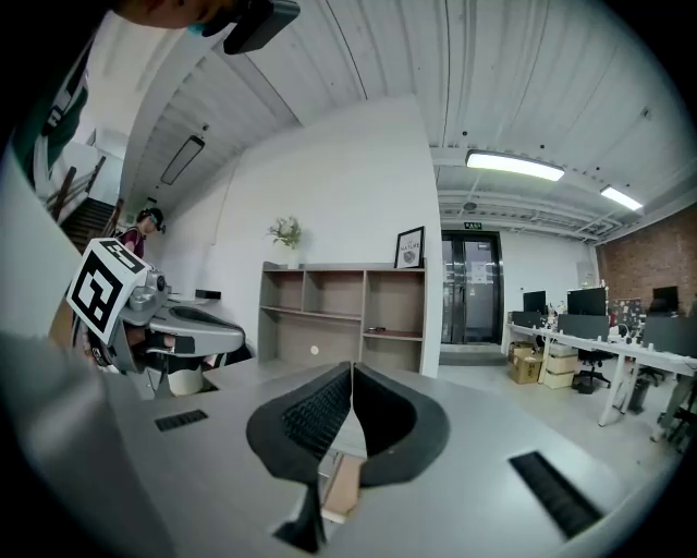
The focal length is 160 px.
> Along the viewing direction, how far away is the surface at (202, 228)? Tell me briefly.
Around 5.2 feet.
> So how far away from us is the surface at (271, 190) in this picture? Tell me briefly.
Approximately 3.9 feet.
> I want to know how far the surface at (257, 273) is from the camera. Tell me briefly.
The camera is 3.6 feet from the surface at (257, 273).
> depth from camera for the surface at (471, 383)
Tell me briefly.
Close to 6.2 feet.
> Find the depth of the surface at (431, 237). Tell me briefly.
Depth: 2.5 feet.
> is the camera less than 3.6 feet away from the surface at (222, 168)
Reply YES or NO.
NO
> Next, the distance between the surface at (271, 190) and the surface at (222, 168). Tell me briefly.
Somewhere around 4.8 feet.
